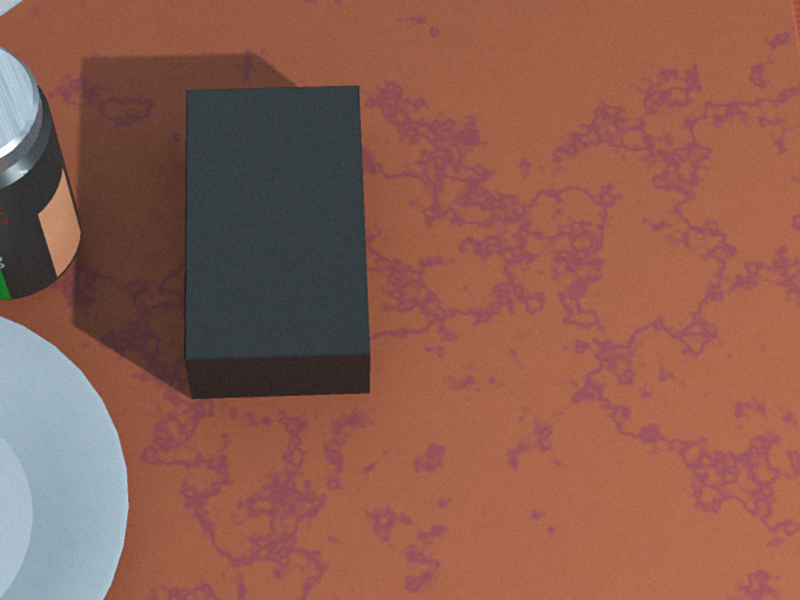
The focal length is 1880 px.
As far as I can tell, the spot at column 680, row 169 is 37 in from the camera.
Looking through the camera, the spot at column 188, row 238 is about 34 in away.
The distance between the camera and the spot at column 46, row 91 comes out to 37 in.
